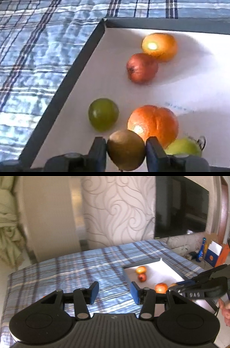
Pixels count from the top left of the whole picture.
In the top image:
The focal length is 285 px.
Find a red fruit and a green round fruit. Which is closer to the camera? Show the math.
Red fruit: pixel (141, 68), depth ≈ 27.9 cm
Green round fruit: pixel (103, 113), depth ≈ 24.2 cm
Compare the depths: 24.2 < 27.9
Closer: green round fruit
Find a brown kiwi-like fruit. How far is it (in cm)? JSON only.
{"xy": [126, 155], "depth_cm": 12.6}
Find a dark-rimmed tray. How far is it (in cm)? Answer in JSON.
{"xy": [62, 88], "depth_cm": 25.0}
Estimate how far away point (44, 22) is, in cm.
41.9
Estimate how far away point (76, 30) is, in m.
0.387
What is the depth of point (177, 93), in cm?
27.3
